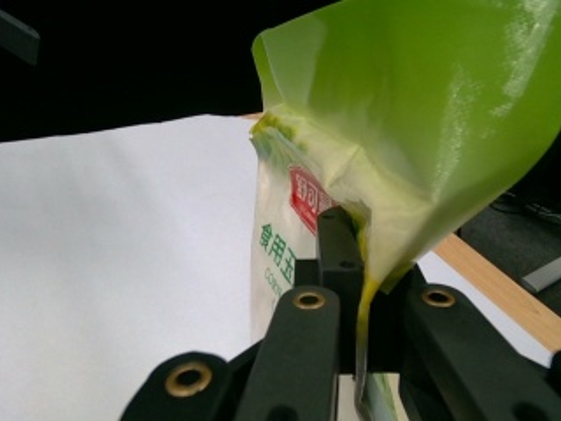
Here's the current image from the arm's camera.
The spot at (48, 207) is at a depth of 43.9cm.
In this image, the depth of the spot at (97, 265) is roughly 38.3cm.
From the lens, the spot at (544, 288) is about 131.8cm away.
The camera sees the spot at (493, 125) at a depth of 5.9cm.
Of the spot at (128, 283) and the spot at (172, 197), the camera is farther from the spot at (172, 197).
The spot at (21, 239) is at a depth of 40.0cm.
